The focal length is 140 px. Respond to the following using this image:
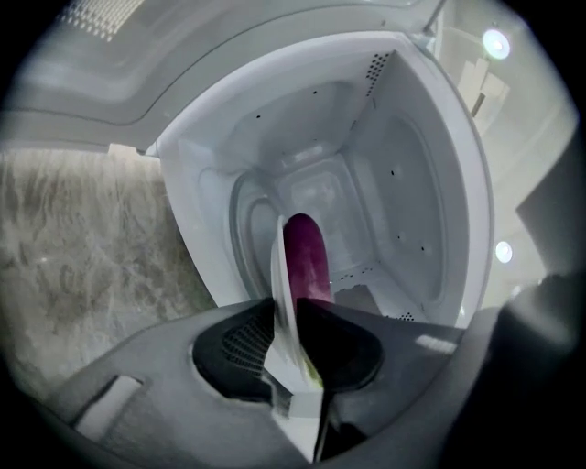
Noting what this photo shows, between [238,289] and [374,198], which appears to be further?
[374,198]

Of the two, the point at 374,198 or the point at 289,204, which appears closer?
the point at 374,198

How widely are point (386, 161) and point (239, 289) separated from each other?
0.228 meters

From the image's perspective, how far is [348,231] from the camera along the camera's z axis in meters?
0.318

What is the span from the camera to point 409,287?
170 mm

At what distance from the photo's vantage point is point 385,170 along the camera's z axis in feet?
0.559

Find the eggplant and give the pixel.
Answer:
(308, 256)

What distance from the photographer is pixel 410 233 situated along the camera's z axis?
162 mm

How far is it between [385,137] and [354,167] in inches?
4.76

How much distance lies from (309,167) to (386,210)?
0.628 ft

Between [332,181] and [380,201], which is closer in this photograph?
[380,201]

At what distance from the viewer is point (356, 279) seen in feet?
0.902

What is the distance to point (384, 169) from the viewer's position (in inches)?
6.75

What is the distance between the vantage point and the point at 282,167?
277mm

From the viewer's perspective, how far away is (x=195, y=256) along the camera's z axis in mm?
83

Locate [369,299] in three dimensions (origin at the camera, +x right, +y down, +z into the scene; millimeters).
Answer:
(135, 115, 208)

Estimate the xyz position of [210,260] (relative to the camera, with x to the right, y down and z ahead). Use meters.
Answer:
(-0.055, 0.019, 0.085)

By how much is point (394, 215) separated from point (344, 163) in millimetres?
163
